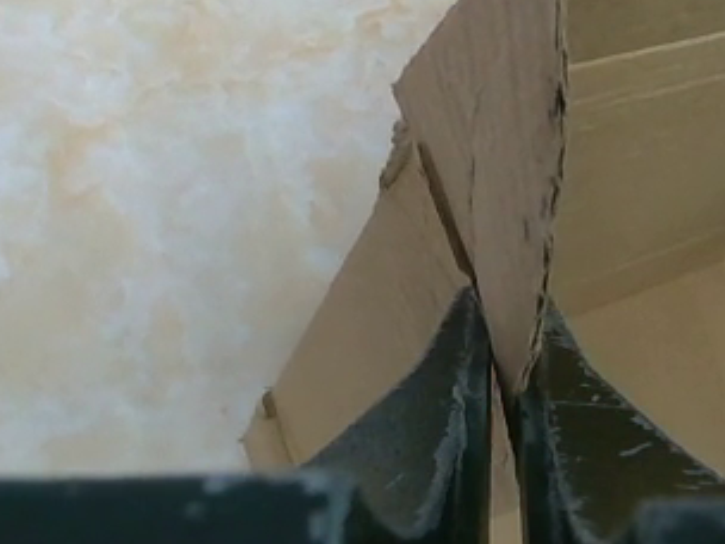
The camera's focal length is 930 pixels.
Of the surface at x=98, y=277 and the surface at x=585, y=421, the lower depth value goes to the surface at x=585, y=421.
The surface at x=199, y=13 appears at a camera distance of forty-two centimetres.
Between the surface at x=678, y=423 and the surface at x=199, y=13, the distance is twenty-eight centimetres.
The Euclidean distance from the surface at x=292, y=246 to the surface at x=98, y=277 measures seven centimetres.
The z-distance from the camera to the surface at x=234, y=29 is forty-two centimetres.
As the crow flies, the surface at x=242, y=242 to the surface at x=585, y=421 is thirty-one centimetres.
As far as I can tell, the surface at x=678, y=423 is thirty-nine centimetres from the camera.
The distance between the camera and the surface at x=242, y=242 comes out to thirty-nine centimetres.
